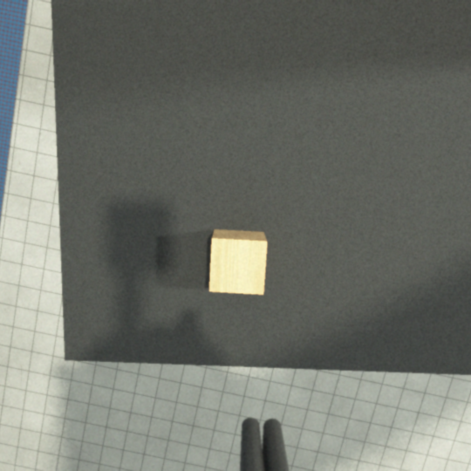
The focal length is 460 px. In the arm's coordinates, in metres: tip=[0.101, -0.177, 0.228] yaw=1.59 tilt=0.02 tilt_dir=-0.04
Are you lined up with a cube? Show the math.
Cube: at (238, 262)
Going straight down, the gripper lands at: (242, 249)
Error right in the image ≈ -0.003 m
Error up in the image ≈ -0.011 m
Image right, in the arm's axes = (cos(yaw), sin(yaw)) = (cos(1.59), sin(1.59)) = (-0.019, 1.000)
Image up, in the arm's axes = (-sin(yaw), cos(yaw)) = (-1.000, -0.019)
Move = error right · image right + error up · image up = -0.003 · (-0.019, 1.000) + (-0.011) · (-1.000, -0.019) = (0.011, -0.003) m
New position = tip + move = (0.101, -0.177) + (0.011, -0.003) = (0.112, -0.180) m
Distance to move = √(0.011² + (-0.003)²) = 0.011 m
Lined up (within 0.02 m)? 0.011 < 0.02, so yes
